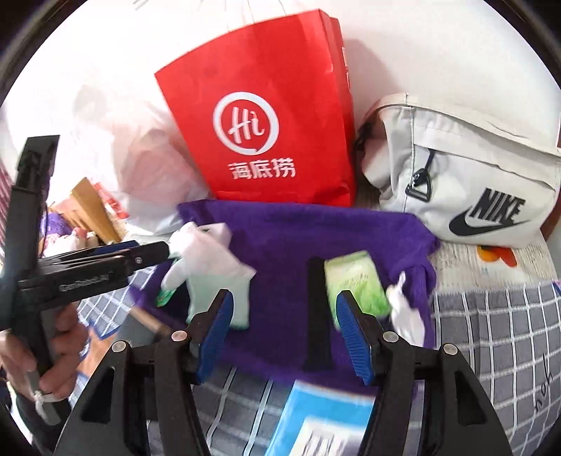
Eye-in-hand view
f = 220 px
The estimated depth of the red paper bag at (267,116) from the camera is 21.1 cm.
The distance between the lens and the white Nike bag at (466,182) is 17.1 cm.
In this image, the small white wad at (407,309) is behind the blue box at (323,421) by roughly 5.5 cm.
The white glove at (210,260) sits 23.3 cm from the camera.
